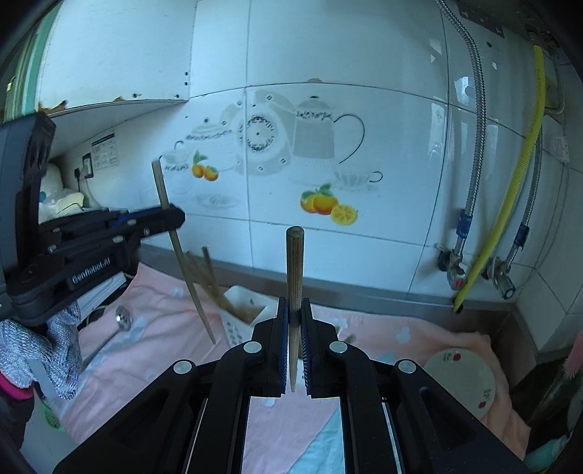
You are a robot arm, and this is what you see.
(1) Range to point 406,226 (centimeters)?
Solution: 34.7 cm.
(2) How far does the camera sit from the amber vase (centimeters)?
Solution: No amber vase in this image.
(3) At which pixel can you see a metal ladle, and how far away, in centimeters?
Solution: 122,319, 41.7 cm
